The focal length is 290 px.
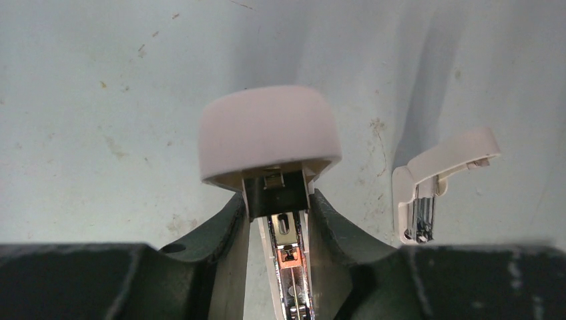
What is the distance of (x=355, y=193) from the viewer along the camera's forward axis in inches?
8.19

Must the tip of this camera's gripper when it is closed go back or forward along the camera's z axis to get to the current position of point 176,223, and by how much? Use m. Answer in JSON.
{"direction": "forward", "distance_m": 0.038}

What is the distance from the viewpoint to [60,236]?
17.5 centimetres

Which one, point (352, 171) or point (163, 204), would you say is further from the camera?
point (352, 171)

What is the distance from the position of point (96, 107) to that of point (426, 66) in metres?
0.213

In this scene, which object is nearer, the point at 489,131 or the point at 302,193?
the point at 302,193

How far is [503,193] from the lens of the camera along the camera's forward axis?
0.234 meters

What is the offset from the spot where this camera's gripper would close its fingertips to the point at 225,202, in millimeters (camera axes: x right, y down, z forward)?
(-37, 10, 42)

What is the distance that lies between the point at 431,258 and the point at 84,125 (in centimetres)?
19.0

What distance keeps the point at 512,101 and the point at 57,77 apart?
30.7 centimetres

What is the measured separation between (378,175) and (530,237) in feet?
0.540

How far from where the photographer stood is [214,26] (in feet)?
0.549

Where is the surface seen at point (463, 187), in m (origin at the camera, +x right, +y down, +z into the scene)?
(0.141, 0.021, 0.225)

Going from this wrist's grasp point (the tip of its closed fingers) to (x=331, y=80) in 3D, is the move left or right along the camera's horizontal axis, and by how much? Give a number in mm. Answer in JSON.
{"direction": "right", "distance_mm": 33}

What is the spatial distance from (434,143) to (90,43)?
0.231 meters

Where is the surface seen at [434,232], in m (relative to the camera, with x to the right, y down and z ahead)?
(0.120, 0.057, 0.228)

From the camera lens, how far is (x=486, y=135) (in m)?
0.141

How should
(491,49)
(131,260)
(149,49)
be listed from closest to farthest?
(131,260) < (149,49) < (491,49)

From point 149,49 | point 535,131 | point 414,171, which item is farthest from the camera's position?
point 535,131

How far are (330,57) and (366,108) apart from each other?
0.042 meters

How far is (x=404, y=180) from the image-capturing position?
0.195m

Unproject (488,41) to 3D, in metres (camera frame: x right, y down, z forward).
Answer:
(0.145, -0.086, 0.203)

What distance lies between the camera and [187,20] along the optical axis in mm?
164

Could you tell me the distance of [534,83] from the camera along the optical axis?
0.218 m

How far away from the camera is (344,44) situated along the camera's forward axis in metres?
0.184

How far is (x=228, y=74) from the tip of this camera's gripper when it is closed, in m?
0.081

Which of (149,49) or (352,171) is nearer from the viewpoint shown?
(149,49)
